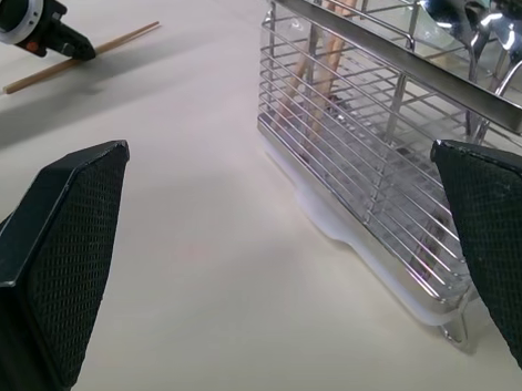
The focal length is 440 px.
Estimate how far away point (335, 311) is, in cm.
24.9
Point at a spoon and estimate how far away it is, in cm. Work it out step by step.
Pixel: (457, 9)
Opposite edges: (448, 31), (484, 8)
Size in pixels = sqrt((484 - 448)^2 + (31 - 8)^2) = 43 px
True size: about 2.1 cm
Distance from the camera = focal length * true size / size in pixels = 440 * 2.1 / 43 = 21.5 cm
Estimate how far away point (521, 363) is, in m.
0.071
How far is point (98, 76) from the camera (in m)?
0.500
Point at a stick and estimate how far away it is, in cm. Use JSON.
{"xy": [58, 69], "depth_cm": 50.7}
